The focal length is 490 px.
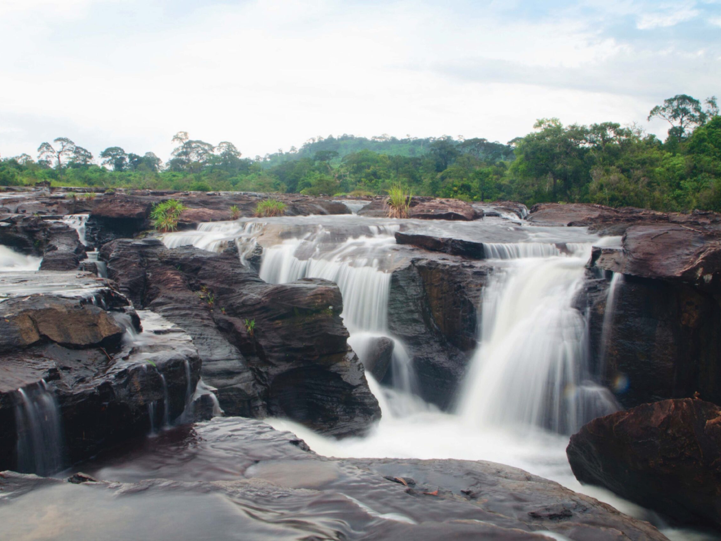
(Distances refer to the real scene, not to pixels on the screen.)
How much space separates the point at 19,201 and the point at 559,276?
17449 millimetres

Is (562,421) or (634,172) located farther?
(634,172)

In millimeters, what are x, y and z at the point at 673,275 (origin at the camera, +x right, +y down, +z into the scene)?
(4130, 68, 6671)

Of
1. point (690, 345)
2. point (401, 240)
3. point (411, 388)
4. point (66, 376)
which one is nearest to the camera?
point (66, 376)

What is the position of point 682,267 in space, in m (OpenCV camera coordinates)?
(4.23, -0.04, 6.65)

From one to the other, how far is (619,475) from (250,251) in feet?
29.7

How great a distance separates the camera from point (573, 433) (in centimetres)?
692

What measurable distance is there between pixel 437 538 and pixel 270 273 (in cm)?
915

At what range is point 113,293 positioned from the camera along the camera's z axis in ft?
19.1

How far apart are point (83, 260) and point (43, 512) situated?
8.87m

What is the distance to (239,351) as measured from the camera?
7.17 m

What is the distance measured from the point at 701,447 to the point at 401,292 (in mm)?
5495

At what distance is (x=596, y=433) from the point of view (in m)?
5.12

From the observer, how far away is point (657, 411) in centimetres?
472

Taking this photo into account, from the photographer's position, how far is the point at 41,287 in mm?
5762

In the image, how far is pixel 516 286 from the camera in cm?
902

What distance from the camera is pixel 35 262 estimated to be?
11497mm

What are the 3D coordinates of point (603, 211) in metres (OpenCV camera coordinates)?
(8.17, -1.98, 16.89)

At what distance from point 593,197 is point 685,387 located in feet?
71.2

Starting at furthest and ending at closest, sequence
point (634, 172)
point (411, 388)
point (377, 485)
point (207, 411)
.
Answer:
point (634, 172) → point (411, 388) → point (207, 411) → point (377, 485)

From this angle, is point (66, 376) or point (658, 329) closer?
point (66, 376)

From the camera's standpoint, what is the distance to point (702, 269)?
20.7ft

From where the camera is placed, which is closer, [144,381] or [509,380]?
[144,381]
